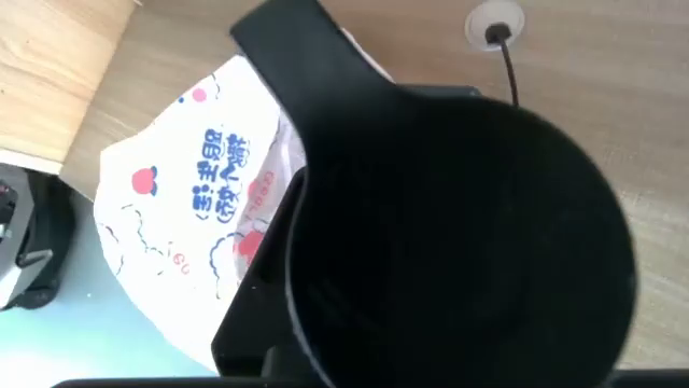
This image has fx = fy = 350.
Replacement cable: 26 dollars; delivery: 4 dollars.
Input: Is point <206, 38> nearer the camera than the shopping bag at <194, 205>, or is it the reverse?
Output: The shopping bag at <194, 205> is in front.
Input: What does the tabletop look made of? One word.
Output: Wood
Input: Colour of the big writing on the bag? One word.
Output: Blue
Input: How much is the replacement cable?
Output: 26 dollars
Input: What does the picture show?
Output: A large black rounded object with a handle-like part is in front of a white printed plastic bag on a wood-look desk, with a black cable coming through a round hole.
